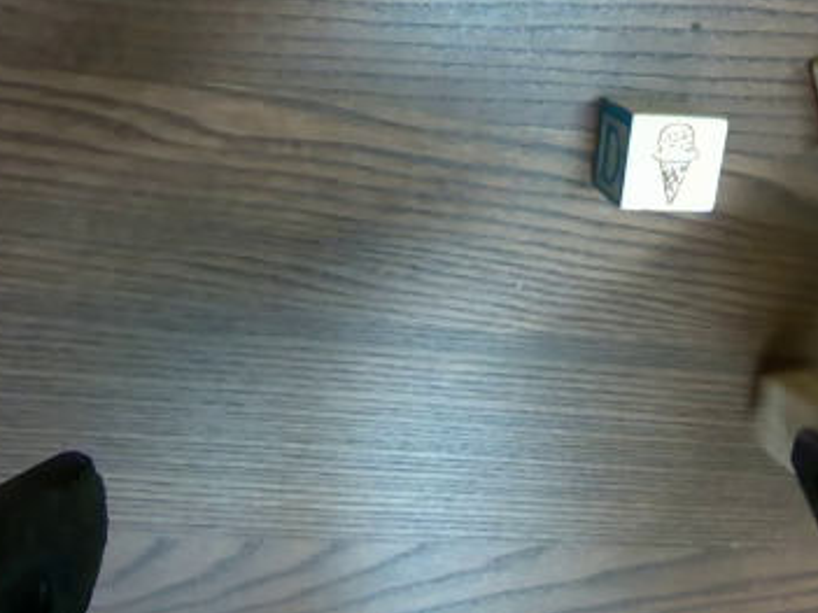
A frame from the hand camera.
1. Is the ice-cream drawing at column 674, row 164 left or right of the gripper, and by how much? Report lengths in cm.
Right by 5.6 cm
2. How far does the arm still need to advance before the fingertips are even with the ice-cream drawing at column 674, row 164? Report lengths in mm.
About 140 mm
